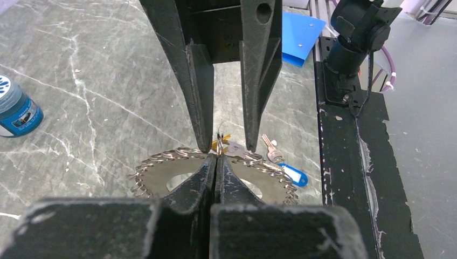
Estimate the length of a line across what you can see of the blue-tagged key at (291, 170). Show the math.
True size ≈ 4.2 cm
Edge pixels: (284, 163), (305, 184)
Size in pixels = sqrt((305 - 284)^2 + (184 - 163)^2) = 30 px
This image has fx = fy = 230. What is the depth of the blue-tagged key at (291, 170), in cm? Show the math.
Depth = focal length * true size / size in pixels = 230 * 4.2 / 30 = 32.2 cm
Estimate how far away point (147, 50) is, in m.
0.48
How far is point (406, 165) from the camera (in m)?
0.35
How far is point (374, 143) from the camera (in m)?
0.37
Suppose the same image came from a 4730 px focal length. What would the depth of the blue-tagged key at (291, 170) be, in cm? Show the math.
Depth = focal length * true size / size in pixels = 4730 * 4.2 / 30 = 662.2 cm
